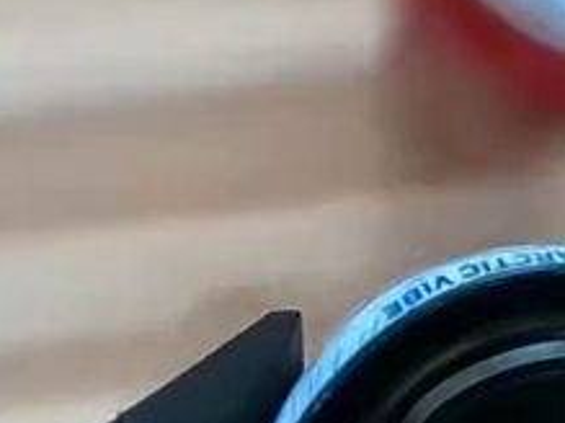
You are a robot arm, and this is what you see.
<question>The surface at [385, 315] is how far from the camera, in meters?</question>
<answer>0.075 m</answer>
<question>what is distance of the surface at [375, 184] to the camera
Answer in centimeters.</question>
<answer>22.3 cm</answer>
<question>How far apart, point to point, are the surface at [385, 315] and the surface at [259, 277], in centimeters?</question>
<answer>15.2 cm</answer>
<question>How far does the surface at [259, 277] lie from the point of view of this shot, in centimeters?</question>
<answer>22.6 cm</answer>
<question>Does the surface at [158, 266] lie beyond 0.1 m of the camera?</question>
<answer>yes</answer>
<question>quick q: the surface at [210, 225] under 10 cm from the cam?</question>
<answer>no</answer>
